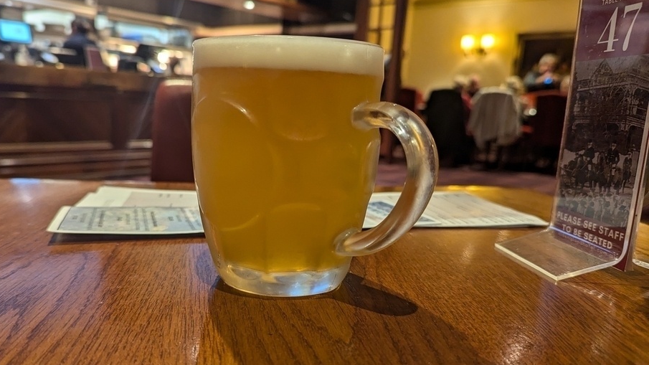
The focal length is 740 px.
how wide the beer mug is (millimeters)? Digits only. 128
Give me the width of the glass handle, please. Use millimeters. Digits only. 47
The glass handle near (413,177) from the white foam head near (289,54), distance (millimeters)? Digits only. 83
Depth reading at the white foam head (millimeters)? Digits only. 350
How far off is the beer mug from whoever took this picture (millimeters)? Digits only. 361
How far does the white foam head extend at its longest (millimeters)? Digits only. 90
